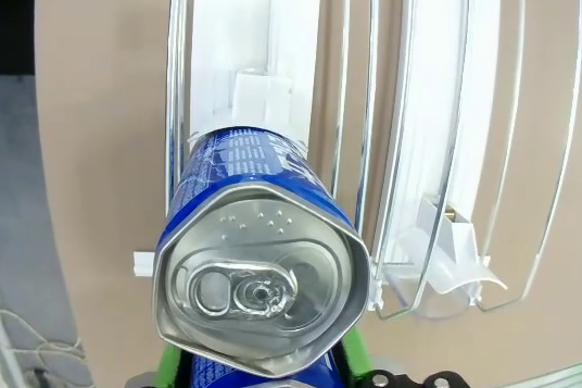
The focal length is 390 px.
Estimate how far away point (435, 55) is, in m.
0.197
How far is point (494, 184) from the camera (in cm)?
23.4
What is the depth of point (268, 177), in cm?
8.6
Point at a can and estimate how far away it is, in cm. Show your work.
Pixel: (261, 264)
Edges: (167, 220), (368, 290)
Size in pixels = √((368 - 167)² + (290 - 220)²) = 213 px
Actual size ≈ 5.0 cm
Depth = focal length × actual size / size in pixels = 390 × 5.0 / 213 = 9.2 cm
